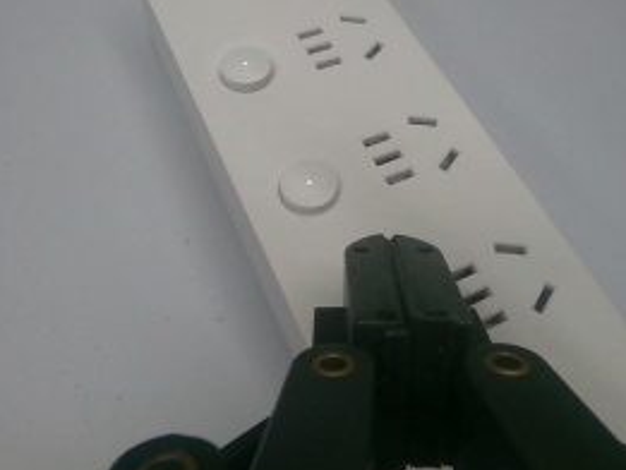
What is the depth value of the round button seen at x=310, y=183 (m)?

Looks like 0.127 m.

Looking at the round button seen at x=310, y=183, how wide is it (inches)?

Close to 0.6 in.

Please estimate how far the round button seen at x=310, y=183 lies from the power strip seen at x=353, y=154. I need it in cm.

It comes to 1.5 cm.

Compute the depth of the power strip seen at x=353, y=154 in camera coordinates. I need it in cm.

Its depth is about 13.3 cm.

